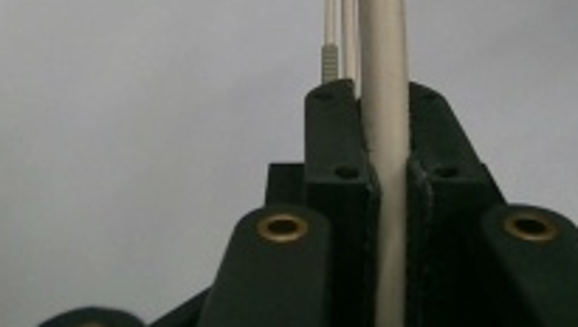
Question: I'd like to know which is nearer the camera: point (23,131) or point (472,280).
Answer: point (472,280)

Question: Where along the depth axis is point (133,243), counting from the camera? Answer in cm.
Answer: 28.3 centimetres

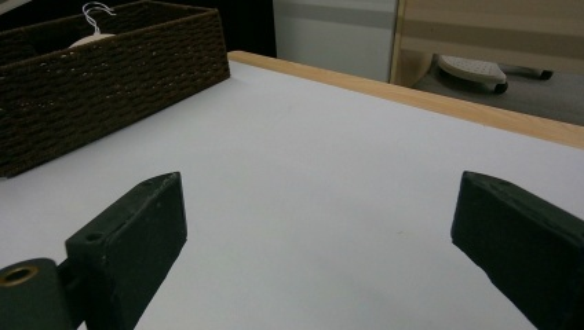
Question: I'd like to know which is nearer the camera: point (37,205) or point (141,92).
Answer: point (37,205)

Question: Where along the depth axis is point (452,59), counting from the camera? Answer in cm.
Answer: 173.9 centimetres

